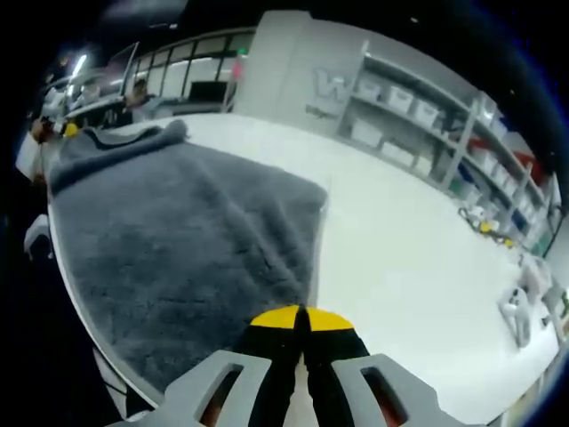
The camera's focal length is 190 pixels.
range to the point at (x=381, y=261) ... 7.5in
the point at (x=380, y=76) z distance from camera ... 73.7in
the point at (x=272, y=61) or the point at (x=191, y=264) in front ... the point at (x=191, y=264)
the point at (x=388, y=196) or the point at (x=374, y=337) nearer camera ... the point at (x=374, y=337)
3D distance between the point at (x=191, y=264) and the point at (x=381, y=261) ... 7.2in
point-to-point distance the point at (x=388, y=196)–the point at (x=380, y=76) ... 104.3in
